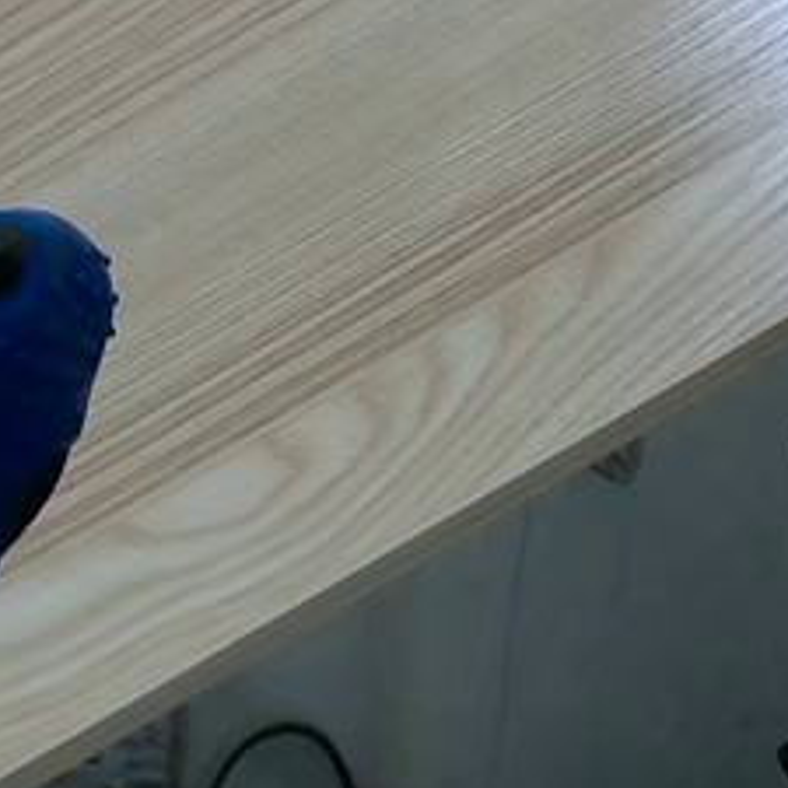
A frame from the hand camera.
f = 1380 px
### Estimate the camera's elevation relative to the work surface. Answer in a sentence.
The camera is at 25.7 centimetres.

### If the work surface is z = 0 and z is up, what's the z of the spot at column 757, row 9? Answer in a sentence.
It's 0.0 centimetres up.

